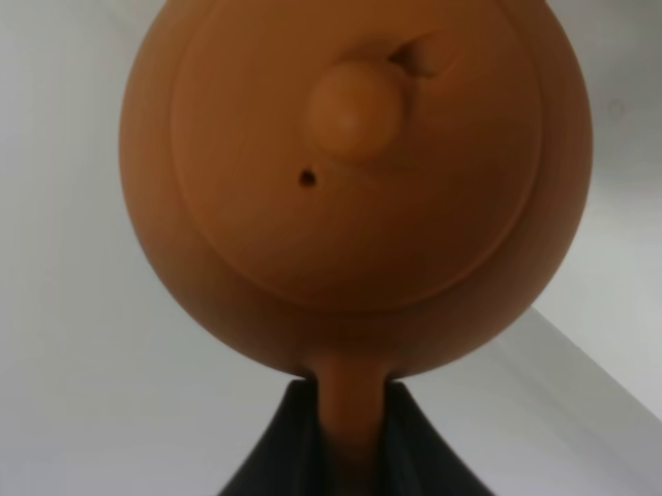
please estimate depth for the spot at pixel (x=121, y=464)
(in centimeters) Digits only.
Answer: 36.2
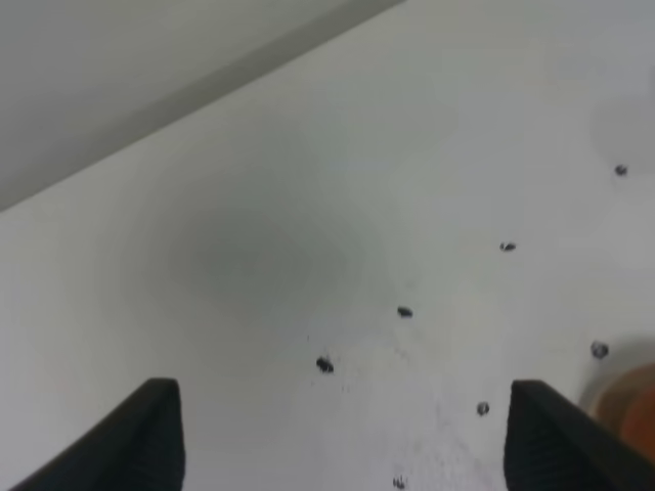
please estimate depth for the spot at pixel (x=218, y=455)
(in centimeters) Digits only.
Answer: 37.2
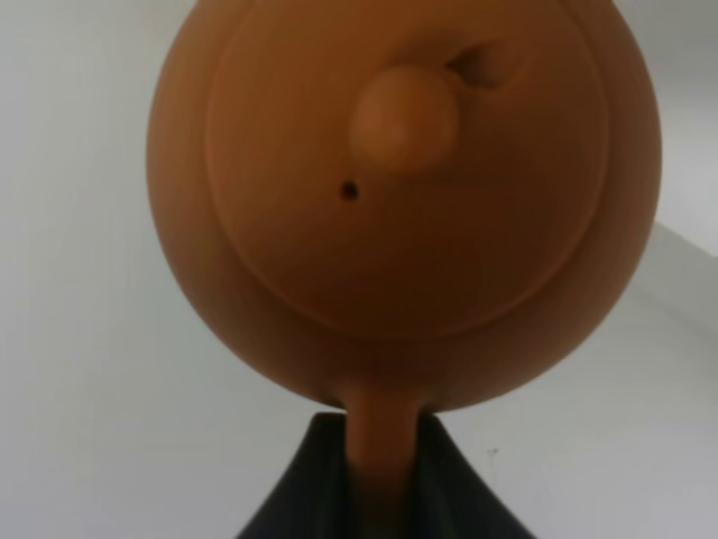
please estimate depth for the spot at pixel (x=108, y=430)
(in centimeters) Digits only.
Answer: 36.2
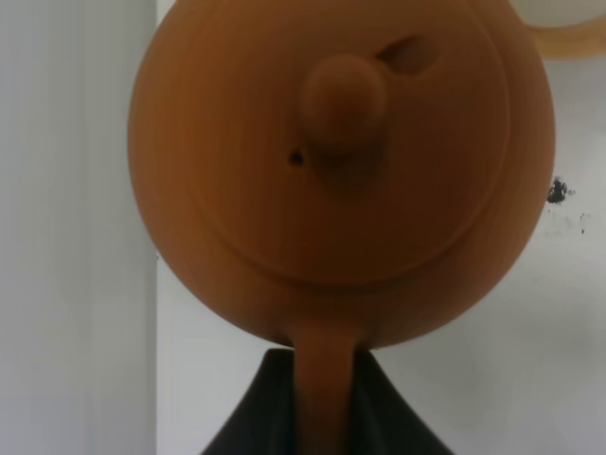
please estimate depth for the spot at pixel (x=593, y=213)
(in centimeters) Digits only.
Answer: 19.2
